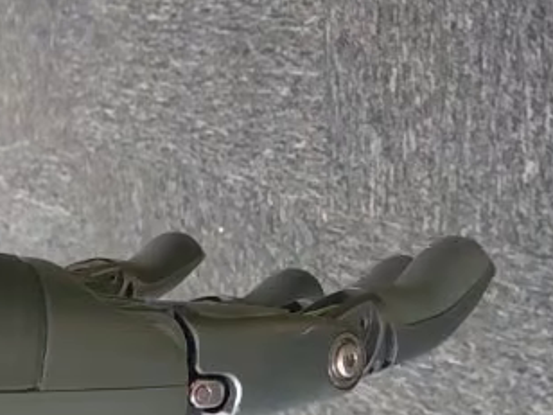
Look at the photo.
Camera-to-pixel 187,20 range?
Answer: ~32.9 inches
Pixel 406,47 — depth?
Answer: ~25.5 inches
What is the direct line distance between pixel 406,47 and pixel 451,103?
Answer: ~2.4 inches
Say the depth of pixel 514,295.
Answer: ~24.8 inches
